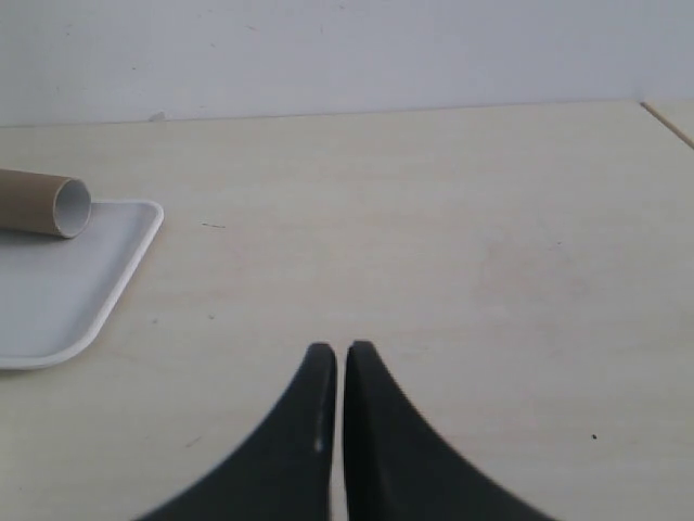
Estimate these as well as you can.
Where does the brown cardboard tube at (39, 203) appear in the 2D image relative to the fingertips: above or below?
above
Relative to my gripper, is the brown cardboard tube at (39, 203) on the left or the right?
left
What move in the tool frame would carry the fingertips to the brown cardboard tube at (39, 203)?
24.6 cm to the left, then 5.5 cm down, then 32.5 cm forward
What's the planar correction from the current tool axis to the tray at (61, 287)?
21.5 cm to the left, then 10.7 cm down
